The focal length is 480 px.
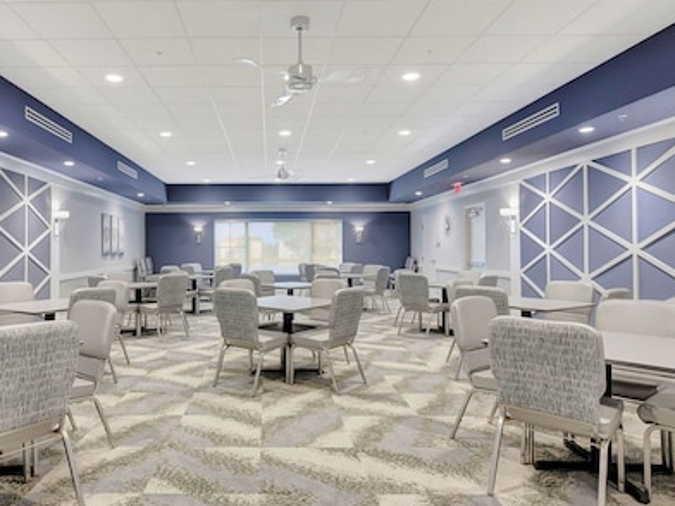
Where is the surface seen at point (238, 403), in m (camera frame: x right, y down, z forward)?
(-0.85, 1.26, 3.94)

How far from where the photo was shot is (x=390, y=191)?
12298mm

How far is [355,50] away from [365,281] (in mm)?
6646

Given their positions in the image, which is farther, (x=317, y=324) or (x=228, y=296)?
(x=317, y=324)

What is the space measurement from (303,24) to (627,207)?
4.45 m

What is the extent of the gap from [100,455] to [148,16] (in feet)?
9.67

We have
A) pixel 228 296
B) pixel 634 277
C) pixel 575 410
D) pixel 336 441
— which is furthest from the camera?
pixel 634 277

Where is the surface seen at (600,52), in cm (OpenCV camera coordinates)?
(213, -167, 438)

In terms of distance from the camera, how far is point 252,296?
4103mm

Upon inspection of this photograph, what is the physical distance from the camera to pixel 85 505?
225cm

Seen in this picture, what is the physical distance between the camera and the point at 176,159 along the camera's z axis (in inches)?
330

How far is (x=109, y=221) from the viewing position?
975cm

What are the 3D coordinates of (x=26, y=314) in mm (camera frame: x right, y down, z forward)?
(-3117, 613, 4383)

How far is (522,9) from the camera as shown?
3515 mm

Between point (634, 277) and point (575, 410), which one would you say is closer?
point (575, 410)

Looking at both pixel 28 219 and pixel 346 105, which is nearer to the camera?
pixel 346 105

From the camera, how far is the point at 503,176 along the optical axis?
28.1ft

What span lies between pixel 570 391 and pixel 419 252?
416 inches

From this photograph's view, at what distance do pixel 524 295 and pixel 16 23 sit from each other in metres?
7.73

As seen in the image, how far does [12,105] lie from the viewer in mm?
4361

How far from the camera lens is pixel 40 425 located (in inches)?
80.8

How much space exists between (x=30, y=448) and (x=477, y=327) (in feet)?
9.87

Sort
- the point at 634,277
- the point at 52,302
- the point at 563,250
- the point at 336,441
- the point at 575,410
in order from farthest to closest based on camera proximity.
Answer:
the point at 563,250
the point at 634,277
the point at 52,302
the point at 336,441
the point at 575,410
